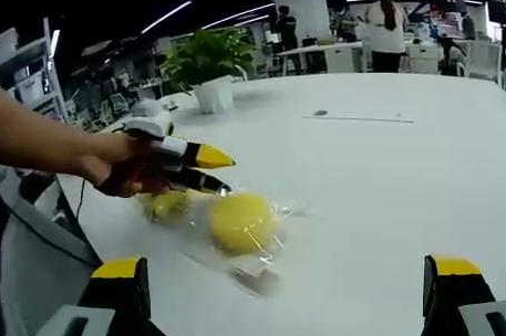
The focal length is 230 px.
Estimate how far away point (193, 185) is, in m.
0.32
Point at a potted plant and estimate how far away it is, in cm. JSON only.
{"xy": [202, 65], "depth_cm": 76.4}
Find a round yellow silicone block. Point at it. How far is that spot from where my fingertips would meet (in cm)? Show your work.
Where the fingertips would meet: at (305, 254), depth ≈ 12.8 cm
Round yellow silicone block: at (244, 222), depth ≈ 26.2 cm
Forward = object depth - fingertip depth = 26.2 - 12.8 = 13.4 cm
Right of the fingertips ≈ -6.0 cm
Down from the fingertips ≈ 1.9 cm
Straight-line distance = sqrt(forward^2 + right^2 + down^2) = sqrt(13.4^2 + (-6.0)^2 + 1.9^2) = 14.8 cm
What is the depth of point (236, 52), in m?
0.82
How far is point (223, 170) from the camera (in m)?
0.47
